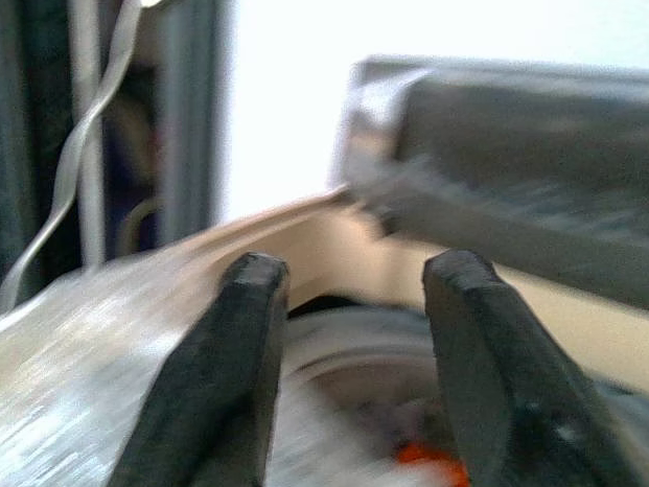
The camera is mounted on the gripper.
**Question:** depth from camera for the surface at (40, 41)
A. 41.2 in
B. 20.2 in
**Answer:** A. 41.2 in

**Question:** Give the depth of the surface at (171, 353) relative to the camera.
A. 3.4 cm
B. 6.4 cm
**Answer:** B. 6.4 cm

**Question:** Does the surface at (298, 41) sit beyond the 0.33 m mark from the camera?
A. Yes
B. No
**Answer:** A. Yes

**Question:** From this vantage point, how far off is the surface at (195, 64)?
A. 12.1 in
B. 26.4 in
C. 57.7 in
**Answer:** B. 26.4 in

